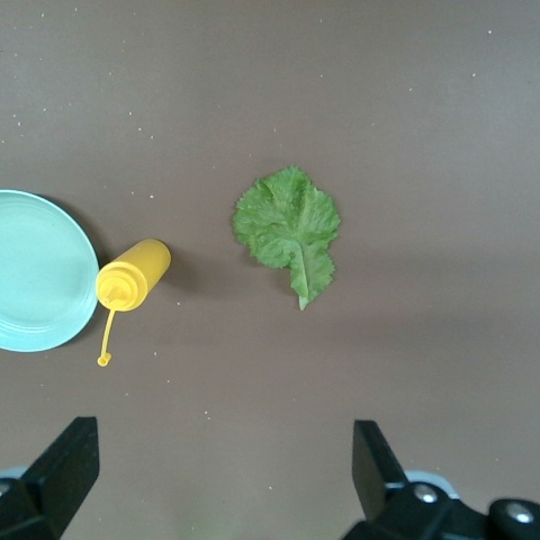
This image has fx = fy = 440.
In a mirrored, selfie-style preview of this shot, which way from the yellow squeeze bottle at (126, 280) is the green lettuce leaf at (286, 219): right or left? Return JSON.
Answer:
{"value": "left"}
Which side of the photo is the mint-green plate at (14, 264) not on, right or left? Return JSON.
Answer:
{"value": "right"}
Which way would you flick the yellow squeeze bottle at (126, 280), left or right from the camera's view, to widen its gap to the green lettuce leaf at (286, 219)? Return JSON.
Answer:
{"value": "left"}
